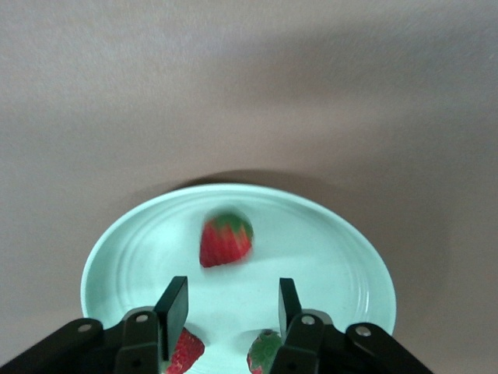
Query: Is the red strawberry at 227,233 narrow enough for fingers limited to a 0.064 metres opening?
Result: yes
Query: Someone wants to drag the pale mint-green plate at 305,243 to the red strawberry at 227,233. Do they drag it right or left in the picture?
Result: left
